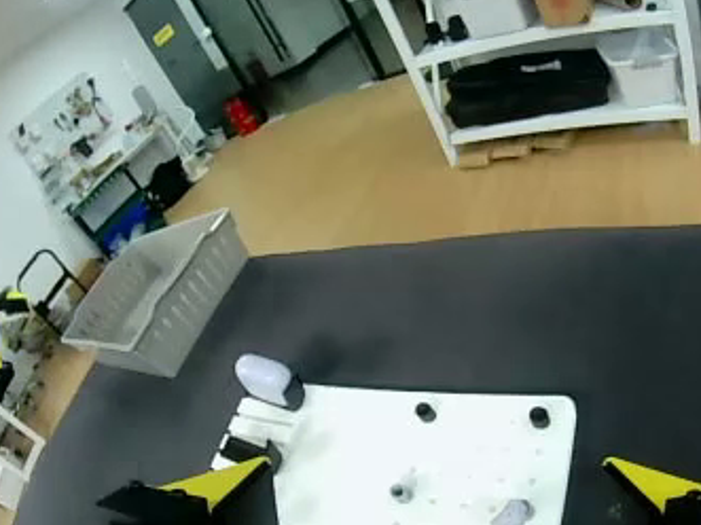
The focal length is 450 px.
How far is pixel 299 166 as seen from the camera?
3.104 meters

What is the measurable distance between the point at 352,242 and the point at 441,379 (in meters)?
1.701

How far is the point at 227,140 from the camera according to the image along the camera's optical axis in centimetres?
503.1

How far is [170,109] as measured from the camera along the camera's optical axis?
429.0cm

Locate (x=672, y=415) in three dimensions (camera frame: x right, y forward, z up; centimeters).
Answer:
(18.9, 20.5, -9.0)

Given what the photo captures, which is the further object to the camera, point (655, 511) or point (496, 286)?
point (496, 286)

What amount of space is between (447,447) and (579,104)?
6.037ft

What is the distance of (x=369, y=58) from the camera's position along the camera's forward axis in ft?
12.108

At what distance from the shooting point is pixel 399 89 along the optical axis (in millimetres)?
3395

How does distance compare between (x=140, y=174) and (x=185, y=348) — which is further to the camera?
(x=140, y=174)

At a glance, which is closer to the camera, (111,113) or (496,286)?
(496,286)

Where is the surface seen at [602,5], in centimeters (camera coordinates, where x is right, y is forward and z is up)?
(92.2, 137.5, 107.9)

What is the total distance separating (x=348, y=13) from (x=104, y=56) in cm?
240.3

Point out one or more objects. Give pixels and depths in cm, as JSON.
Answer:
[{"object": "case", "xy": [270, 377], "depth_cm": 33.9}]

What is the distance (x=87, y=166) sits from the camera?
349.1cm

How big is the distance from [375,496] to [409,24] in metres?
3.491

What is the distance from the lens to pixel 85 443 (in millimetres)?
540

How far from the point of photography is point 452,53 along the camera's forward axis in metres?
1.699
